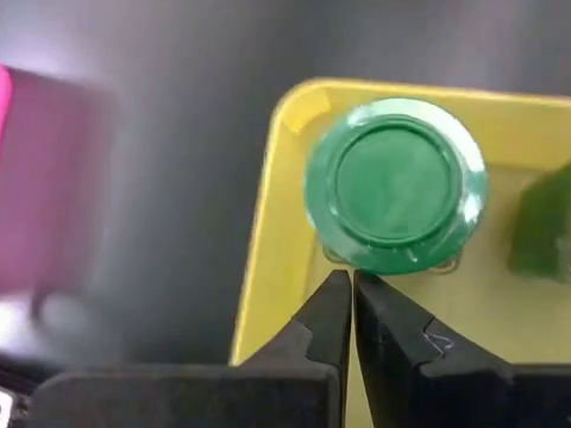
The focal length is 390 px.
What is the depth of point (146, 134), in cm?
23.5
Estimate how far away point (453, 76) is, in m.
0.199
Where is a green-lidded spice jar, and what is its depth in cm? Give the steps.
Location: (396, 172)
Opposite edges: (305, 186), (487, 186)
Apparent size = 487 - 305 = 182 px
Actual size ≈ 4.3 cm
Distance = focal length · actual size / apparent size = 390 · 4.3 / 182 = 9.2 cm
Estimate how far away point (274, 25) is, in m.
0.223
